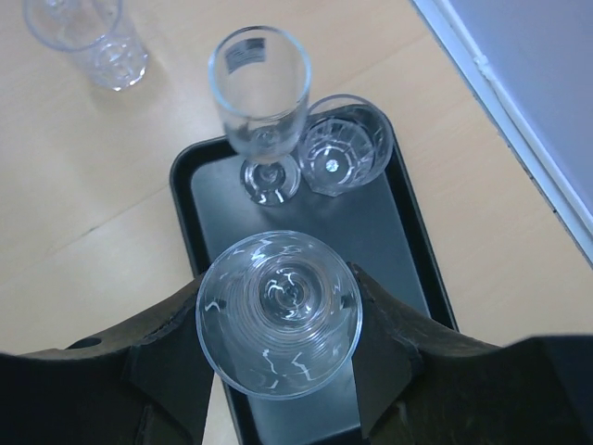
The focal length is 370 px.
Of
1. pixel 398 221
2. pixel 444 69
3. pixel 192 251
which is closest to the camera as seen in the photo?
pixel 192 251

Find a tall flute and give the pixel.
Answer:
[259, 93]

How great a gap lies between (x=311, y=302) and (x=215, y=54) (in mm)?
136

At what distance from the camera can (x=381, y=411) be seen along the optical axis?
88 millimetres

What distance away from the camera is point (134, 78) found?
40.0cm

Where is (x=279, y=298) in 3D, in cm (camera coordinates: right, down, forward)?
(-0.6, 2.4, 11.9)

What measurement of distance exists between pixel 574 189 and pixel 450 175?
0.15 m

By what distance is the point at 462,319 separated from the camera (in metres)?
0.39

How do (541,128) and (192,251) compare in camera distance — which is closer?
(192,251)

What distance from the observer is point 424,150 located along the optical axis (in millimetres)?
414

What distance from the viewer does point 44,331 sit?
0.37m

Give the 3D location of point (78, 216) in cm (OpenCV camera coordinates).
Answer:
(-23.3, -0.9, 38.5)

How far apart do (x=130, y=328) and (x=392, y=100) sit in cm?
40.1

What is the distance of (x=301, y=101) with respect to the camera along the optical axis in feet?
0.62

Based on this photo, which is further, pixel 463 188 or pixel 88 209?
pixel 463 188

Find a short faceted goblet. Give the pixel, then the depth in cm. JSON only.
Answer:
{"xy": [338, 154], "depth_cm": 39.9}

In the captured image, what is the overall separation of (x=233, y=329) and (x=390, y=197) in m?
0.32

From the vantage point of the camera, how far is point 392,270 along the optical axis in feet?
1.29

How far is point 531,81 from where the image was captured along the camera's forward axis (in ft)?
1.31
